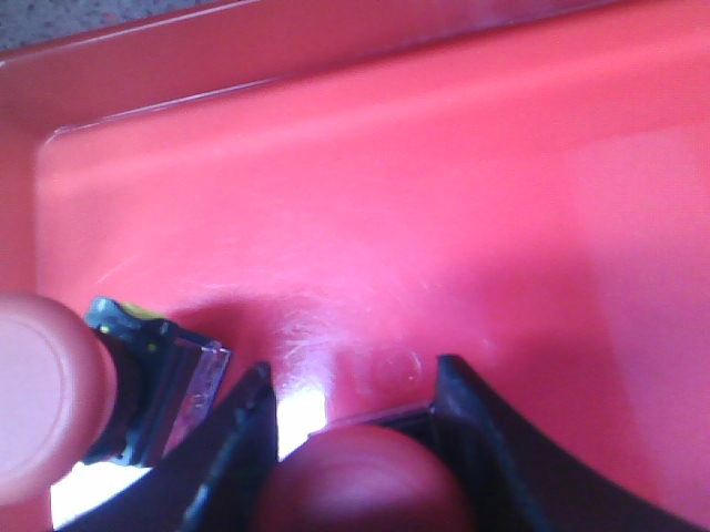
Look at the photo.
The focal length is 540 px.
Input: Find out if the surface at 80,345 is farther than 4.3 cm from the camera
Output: Yes
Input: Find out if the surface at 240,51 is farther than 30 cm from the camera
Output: No
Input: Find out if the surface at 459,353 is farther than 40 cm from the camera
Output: No
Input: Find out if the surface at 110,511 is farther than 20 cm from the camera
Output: No
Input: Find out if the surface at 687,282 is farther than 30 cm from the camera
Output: No
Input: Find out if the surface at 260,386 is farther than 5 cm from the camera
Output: Yes
